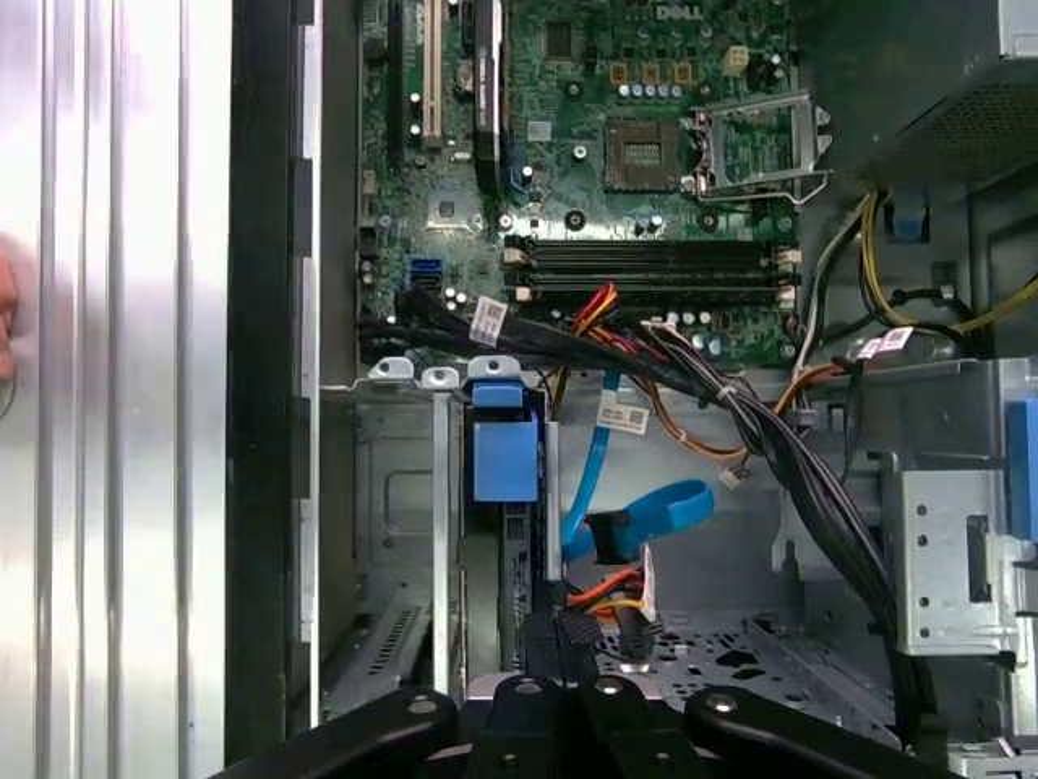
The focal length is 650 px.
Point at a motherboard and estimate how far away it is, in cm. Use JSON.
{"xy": [553, 158], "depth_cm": 36.3}
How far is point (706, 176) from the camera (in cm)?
36.0
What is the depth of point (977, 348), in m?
0.356
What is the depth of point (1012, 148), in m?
0.301
